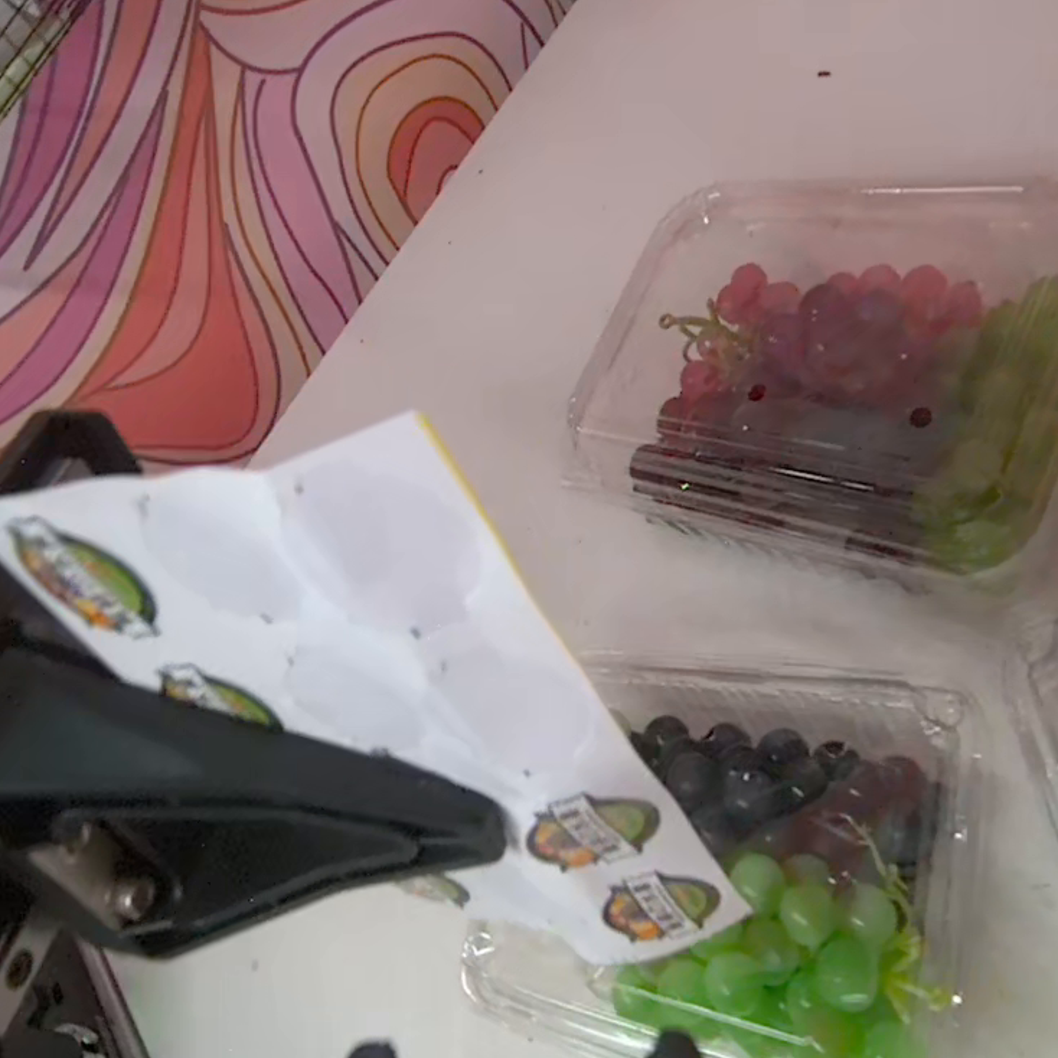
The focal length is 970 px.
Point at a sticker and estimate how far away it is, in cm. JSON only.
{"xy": [588, 830], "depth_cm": 14.6}
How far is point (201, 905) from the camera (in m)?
0.17
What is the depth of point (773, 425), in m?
0.40
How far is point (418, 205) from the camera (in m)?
0.81
